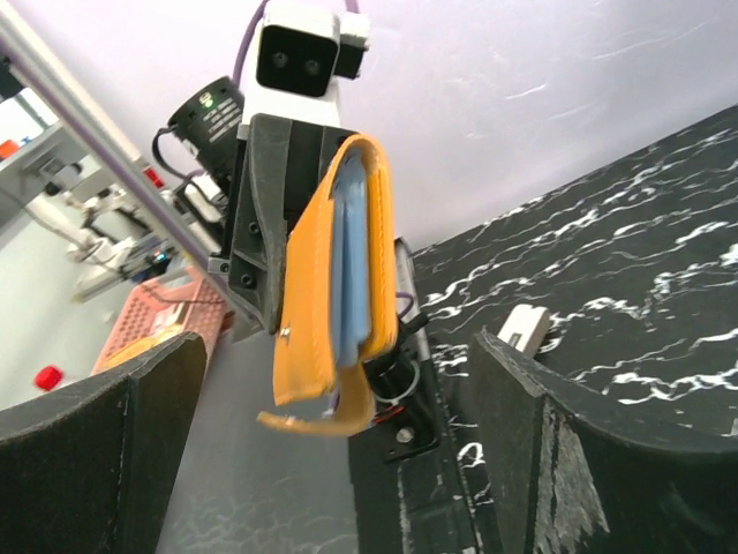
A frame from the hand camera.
**Question:** Seen from the camera, which is farther off, the spot at <360, 180> or the spot at <0, 386>? Format: JSON
**Answer:** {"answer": "spot at <0, 386>"}

**Question:** Please report the distance between the lens and the spot at <552, 51>. In mm, please. Format: JSON
**Answer:** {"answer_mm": 694}

**Question:** Say the depth of the spot at <24, 323>. In mm, please. Format: JSON
**Answer:** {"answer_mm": 2270}

**Question:** From the camera, how far is the spot at <284, 461>? In mm, please. Format: JSON
**Answer:** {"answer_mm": 635}

**Question:** From where this photo was taken, how far away is the spot at <76, 177>? In mm, please. Format: JSON
**Answer:** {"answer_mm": 896}

**Question:** Distance of the spot at <257, 151> relative to the spot at <360, 180>? In mm, please. Format: JSON
**Answer:** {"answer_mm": 113}

**Question:** Estimate the distance between the camera and the spot at <257, 151>. In mm, please. Format: JSON
**Answer:** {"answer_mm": 257}

